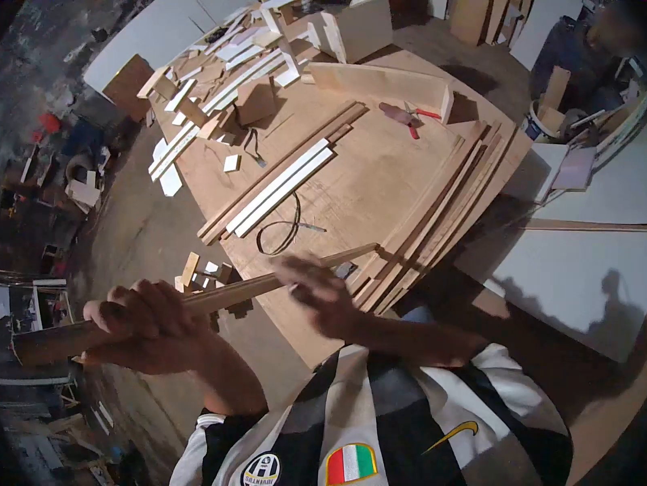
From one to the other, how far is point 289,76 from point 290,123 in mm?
276

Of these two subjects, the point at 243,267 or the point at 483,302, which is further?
the point at 483,302

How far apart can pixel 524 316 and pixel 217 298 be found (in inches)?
45.13

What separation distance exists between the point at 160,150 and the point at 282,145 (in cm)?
78.8

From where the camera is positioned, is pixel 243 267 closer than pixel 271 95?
Yes

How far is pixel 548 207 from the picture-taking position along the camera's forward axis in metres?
1.113

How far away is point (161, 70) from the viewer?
613 mm

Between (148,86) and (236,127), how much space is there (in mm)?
460

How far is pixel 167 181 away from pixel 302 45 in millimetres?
936

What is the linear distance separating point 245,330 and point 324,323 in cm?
156.4

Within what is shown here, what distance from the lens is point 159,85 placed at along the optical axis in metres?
0.616

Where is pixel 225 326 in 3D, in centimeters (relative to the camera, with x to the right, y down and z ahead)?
(-72.5, 62.6, 166.9)

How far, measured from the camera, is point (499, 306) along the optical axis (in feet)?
3.058

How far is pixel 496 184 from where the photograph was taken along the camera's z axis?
71.0 cm

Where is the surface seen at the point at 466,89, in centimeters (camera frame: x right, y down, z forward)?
(61.2, -63.7, 76.9)

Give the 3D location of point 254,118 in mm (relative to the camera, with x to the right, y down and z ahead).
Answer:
(-306, -550, 975)

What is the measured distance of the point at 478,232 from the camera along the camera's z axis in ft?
3.599

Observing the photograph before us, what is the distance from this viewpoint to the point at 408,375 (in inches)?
12.57

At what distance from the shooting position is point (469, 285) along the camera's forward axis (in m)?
1.112

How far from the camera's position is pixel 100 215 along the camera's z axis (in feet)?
7.913
